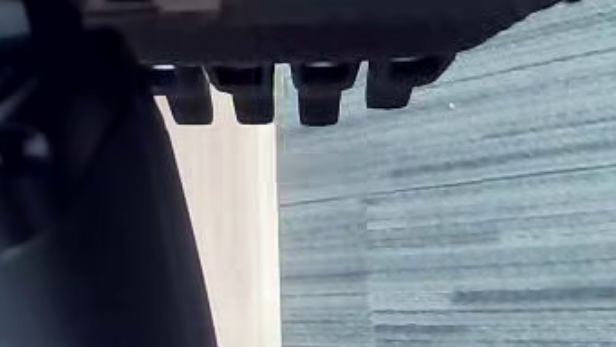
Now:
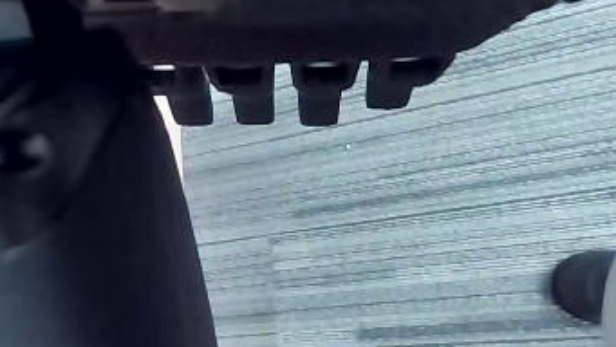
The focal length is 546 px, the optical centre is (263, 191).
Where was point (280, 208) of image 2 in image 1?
[375, 168]
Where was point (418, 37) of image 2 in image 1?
on the gripper
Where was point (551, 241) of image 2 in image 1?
out of view
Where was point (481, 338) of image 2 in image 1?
[591, 305]
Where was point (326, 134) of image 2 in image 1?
[427, 91]
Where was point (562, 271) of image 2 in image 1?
out of view
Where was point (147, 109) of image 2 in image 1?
on the gripper
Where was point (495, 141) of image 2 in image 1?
out of view
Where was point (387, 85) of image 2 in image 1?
on the gripper
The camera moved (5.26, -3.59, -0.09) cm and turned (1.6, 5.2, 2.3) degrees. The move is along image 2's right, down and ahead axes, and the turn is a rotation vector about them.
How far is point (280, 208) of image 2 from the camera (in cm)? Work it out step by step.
In image 1: (375, 168)
Lens distortion: small
With the camera's turn undone = (375, 168) rotated by (-1.6, -5.2, -2.3) degrees = (323, 180)
Disparity in x = 323 − 280 = 43 px
Pixels from centre = 323 − 263 = 60 px
Depth = (focal length × move right − pixels from centre × move ahead) ÷ disparity = (546 × 5.26 − 60 × (-0.09)) ÷ 43 = (2871.96 − (-5.4)) ÷ 43 = 2877.36 ÷ 43 = 66.9 cm
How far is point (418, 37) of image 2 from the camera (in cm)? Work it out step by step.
In image 1: it moves with the camera, so can't triangulate
Depth ≈ 7.4 cm
